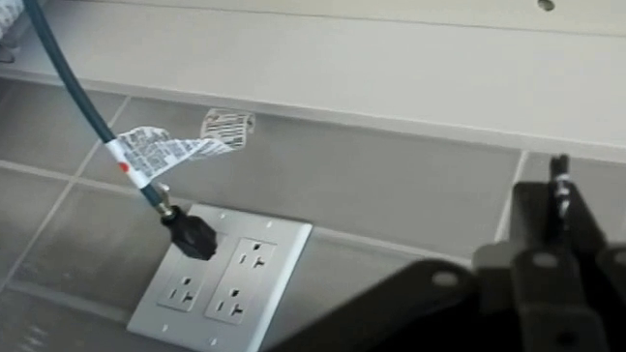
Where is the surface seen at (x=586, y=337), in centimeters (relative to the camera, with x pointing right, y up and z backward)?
(3.7, -2.2, -9.3)

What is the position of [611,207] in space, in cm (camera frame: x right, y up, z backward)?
(20.9, -2.2, -47.5)

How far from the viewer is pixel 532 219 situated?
14.3 cm

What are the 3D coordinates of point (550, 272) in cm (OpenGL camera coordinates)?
(4.1, -1.7, -11.9)

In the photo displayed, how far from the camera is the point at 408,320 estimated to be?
0.355 feet

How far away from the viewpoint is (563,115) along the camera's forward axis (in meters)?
0.516

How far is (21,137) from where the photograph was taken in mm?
763

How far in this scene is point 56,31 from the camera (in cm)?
82.4

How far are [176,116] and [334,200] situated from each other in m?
0.201

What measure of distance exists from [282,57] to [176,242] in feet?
0.676

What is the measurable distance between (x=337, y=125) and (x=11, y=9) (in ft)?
1.217

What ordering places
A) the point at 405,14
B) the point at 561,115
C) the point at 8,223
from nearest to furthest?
the point at 561,115 < the point at 405,14 < the point at 8,223

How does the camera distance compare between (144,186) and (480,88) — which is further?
(480,88)

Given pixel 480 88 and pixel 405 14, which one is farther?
pixel 405 14

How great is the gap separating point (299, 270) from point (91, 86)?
1.121 feet

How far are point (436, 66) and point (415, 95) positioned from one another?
0.033 metres

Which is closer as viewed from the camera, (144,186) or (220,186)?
(144,186)

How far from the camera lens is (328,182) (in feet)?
1.914

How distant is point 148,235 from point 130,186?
2.40 inches

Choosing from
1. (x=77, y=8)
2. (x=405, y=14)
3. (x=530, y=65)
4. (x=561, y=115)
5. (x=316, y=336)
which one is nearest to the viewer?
(x=316, y=336)

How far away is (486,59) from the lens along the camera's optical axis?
572mm

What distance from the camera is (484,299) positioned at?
0.122m

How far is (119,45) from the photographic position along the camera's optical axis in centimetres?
77.1
